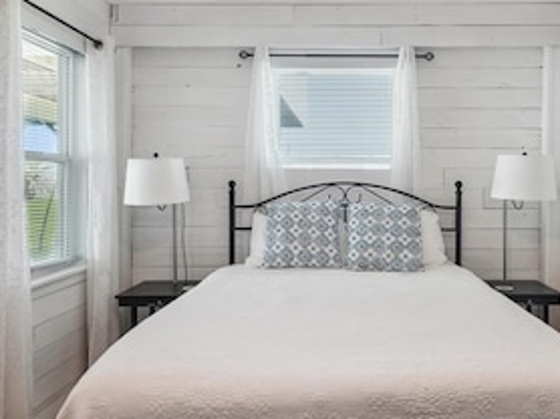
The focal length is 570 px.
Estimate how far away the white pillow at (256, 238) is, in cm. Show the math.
Opposite edges: (261, 210), (253, 267)
Actual size ~ 34.8 cm
Apparent size = sqrt((261 - 253)**2 + (267 - 210)**2) = 58 px
Distance from the camera = focal length * actual size / apparent size = 570 * 34.8 / 58 = 342.0 cm
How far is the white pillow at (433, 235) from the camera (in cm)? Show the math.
Opposite edges: (425, 210), (436, 267)
Actual size ~ 35.1 cm
Apparent size = sqrt((436 - 425)**2 + (267 - 210)**2) = 58 px
Distance from the camera = focal length * actual size / apparent size = 570 * 35.1 / 58 = 344.9 cm
